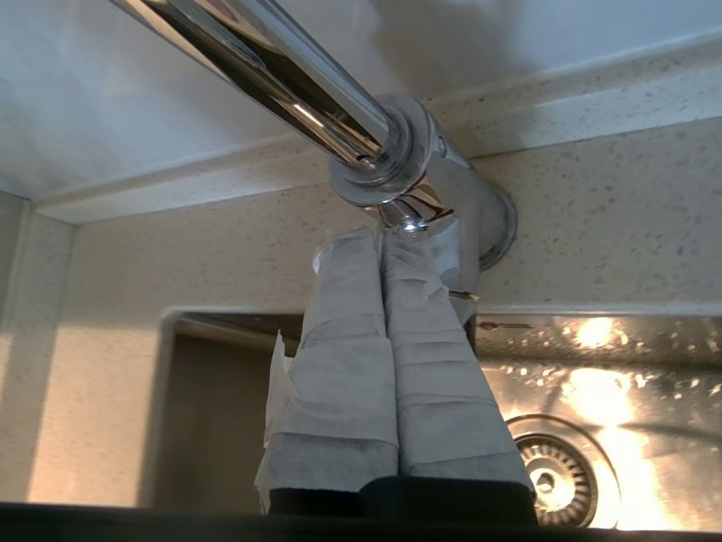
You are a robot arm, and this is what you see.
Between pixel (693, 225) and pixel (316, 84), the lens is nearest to pixel (316, 84).
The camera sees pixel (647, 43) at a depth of 21 centimetres.
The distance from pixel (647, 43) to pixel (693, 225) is 8 centimetres.
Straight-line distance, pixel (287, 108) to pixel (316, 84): 1 centimetre.
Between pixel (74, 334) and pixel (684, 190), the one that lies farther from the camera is pixel (74, 334).
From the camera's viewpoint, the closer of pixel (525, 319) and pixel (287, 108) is pixel (287, 108).
